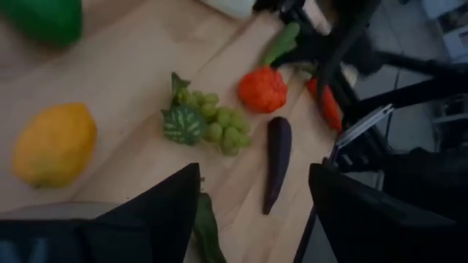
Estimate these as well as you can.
My fingers vs the green grapes at [217, 127]: how far apart, left to right (centimeters)? No need to be exact.
3 cm left

Please estimate how far the green grapes at [217, 127] lies ahead of the gripper tips along its pointing axis. Answer in centimeters. No need to be exact.
18 cm

